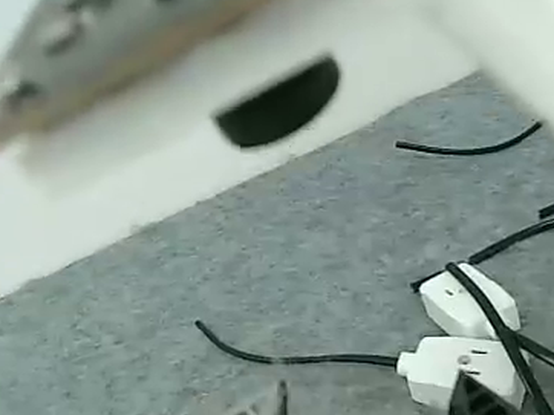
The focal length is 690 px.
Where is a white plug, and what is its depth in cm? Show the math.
Pixel: (432, 368)
Endpoints: (398, 372), (514, 372)
Span in the image = 514 - 398 = 116 px
True span ≈ 5.4 cm
Distance = focal length · true span / span in the image = 690 · 5.4 / 116 = 32.1 cm
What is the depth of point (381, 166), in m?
0.490
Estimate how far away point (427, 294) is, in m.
0.345
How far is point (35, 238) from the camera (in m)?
0.455
